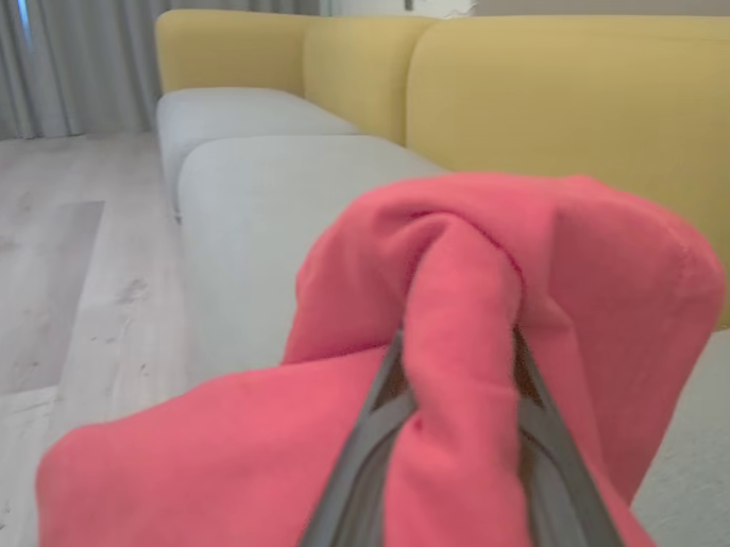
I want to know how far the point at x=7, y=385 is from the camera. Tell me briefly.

Depth: 1.05m.

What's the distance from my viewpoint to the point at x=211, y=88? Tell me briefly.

It's about 2.27m away.

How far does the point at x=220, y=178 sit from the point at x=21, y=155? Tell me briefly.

Around 2.10m, point to point.

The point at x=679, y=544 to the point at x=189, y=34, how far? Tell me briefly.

That's roughly 2.62m.

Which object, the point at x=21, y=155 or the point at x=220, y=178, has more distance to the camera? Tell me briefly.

The point at x=21, y=155 is further away.

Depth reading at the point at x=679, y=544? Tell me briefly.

Roughly 0.25m from the viewpoint.

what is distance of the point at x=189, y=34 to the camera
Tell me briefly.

I'd say 2.41m.

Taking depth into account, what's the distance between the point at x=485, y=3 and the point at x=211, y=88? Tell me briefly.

Around 1.19m, point to point.

